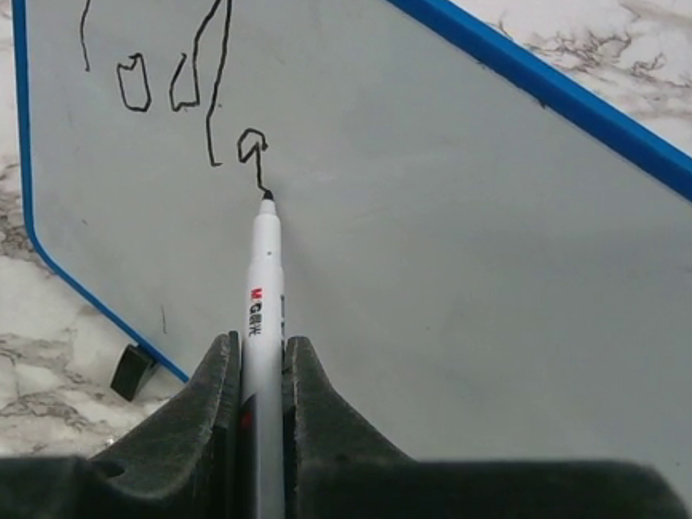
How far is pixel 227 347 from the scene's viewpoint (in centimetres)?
13.6

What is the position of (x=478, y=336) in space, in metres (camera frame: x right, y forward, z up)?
(0.036, 0.177, -0.021)

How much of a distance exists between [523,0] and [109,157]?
1.158 feet

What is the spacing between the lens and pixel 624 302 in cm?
14.8

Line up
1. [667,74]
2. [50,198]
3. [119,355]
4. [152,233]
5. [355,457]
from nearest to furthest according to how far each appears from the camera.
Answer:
1. [355,457]
2. [152,233]
3. [50,198]
4. [119,355]
5. [667,74]

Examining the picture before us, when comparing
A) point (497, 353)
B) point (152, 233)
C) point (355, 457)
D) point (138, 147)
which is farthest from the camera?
point (152, 233)

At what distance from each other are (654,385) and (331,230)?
0.092m

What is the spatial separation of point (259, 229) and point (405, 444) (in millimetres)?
99

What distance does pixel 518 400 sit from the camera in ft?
0.597

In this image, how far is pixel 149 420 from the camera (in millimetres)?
93

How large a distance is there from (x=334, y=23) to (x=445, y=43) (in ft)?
0.090

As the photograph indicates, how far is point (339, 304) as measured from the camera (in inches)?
7.86

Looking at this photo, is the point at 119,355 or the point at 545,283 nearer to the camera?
the point at 545,283

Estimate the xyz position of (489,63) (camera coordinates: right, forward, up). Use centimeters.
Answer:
(3.0, 13.3, 4.1)

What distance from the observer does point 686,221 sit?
0.131m

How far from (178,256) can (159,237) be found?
0.034 feet

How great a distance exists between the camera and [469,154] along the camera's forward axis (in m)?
0.148

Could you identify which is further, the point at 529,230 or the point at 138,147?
the point at 138,147

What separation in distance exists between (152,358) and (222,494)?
0.701 ft

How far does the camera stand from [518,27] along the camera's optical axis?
449 mm

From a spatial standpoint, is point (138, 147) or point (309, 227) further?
point (138, 147)

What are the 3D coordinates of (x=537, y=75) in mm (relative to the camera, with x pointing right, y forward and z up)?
(38, 130, 37)

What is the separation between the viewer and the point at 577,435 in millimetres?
178
